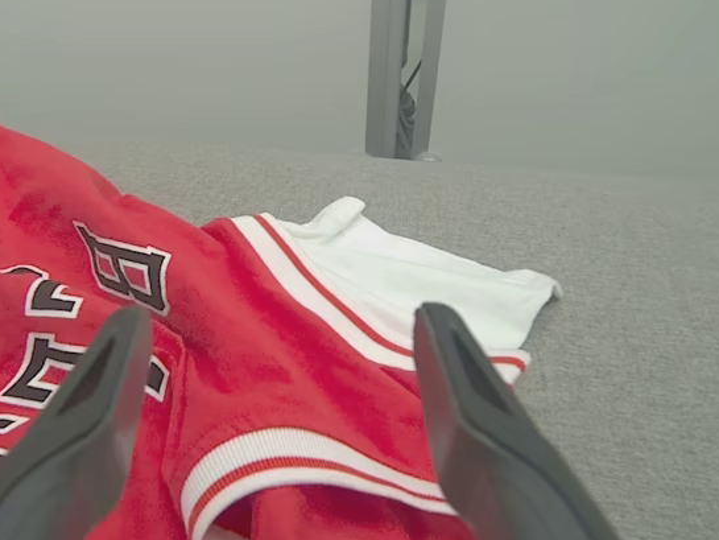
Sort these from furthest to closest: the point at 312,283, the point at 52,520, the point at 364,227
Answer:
the point at 364,227, the point at 312,283, the point at 52,520

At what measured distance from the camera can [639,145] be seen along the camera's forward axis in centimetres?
71.5

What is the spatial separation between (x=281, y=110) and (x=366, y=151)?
4.14 inches

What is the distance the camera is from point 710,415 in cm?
23.6

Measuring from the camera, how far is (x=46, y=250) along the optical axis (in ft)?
0.831

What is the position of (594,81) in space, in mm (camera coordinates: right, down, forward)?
(229, -188, 681)

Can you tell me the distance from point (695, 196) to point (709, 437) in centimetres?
21.7

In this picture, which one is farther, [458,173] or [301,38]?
[301,38]

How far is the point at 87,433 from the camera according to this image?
0.074 m

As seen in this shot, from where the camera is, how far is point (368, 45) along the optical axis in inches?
26.46

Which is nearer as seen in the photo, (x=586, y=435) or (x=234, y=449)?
(x=234, y=449)

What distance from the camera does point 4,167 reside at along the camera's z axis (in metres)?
0.298

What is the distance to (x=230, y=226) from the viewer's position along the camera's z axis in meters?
0.273

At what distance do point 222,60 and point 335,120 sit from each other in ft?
0.454

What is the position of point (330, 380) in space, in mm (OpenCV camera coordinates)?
(-10, 35, 211)

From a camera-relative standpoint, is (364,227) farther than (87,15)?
No

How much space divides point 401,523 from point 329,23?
0.581 metres

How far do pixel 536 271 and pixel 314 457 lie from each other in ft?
0.573

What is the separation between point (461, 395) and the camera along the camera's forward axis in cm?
8.5

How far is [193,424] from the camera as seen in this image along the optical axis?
0.169 m

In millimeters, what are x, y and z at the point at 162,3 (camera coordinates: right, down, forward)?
(-205, -278, 654)

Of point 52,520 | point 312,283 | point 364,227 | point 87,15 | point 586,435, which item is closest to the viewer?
point 52,520

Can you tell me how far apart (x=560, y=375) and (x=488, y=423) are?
17.5 cm
